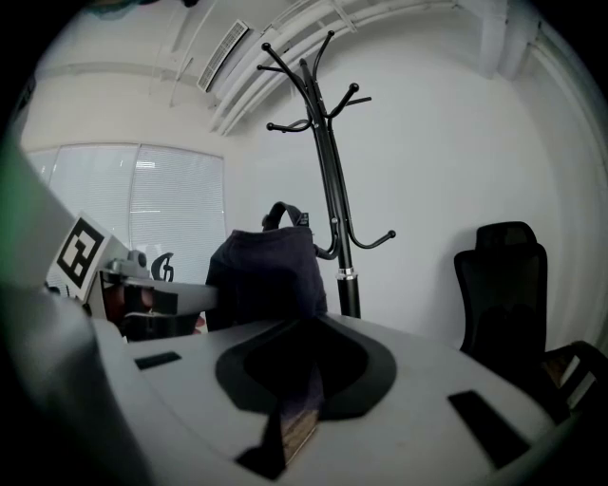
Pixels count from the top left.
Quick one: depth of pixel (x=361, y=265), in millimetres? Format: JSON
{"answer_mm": 918}

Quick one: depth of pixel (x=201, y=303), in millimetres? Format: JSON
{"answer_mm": 107}

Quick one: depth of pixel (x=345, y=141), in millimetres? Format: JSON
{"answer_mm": 895}

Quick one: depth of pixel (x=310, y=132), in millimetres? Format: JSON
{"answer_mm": 1075}

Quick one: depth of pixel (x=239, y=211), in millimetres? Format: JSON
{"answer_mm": 1721}

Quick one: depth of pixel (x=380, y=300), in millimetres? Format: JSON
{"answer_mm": 848}

